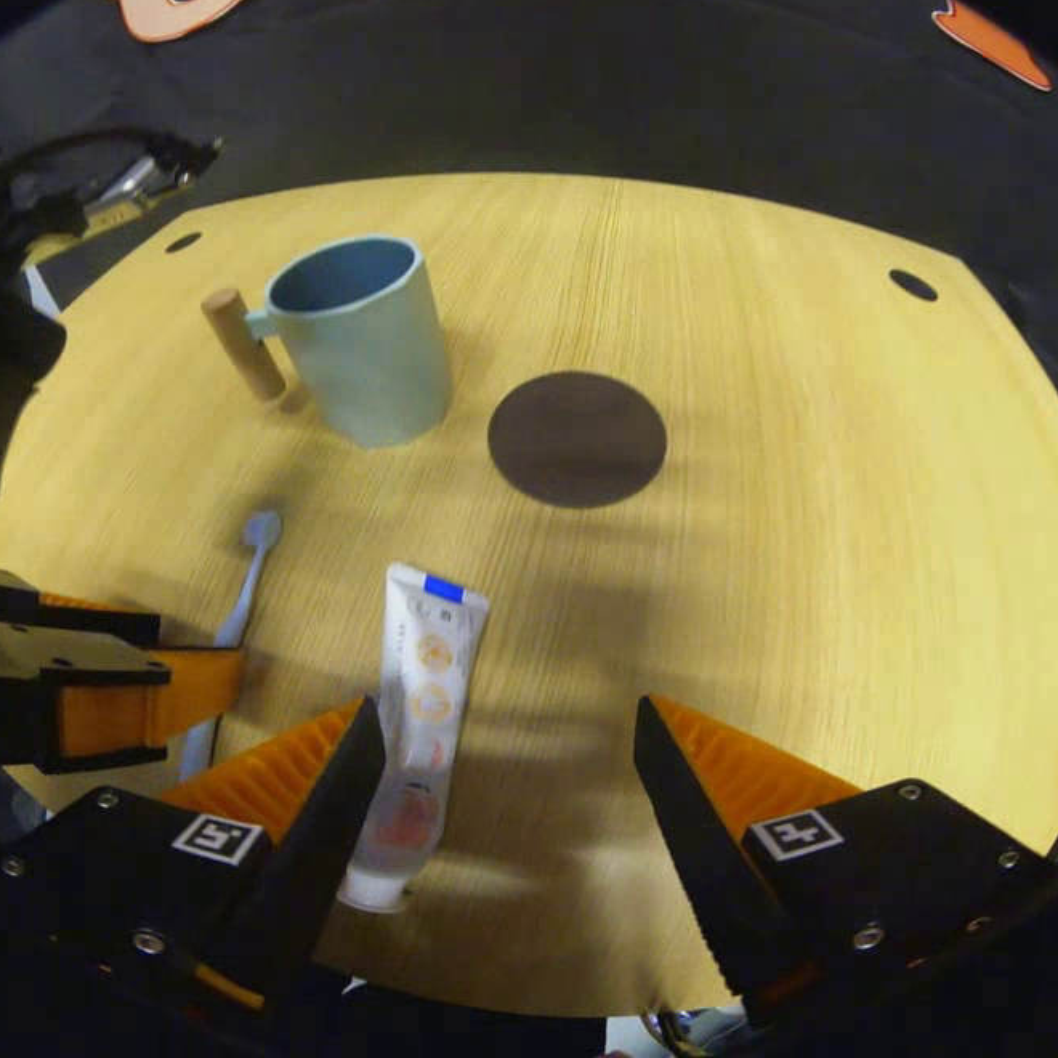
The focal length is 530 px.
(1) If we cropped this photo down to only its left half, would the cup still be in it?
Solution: yes
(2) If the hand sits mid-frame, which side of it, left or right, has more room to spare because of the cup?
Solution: right
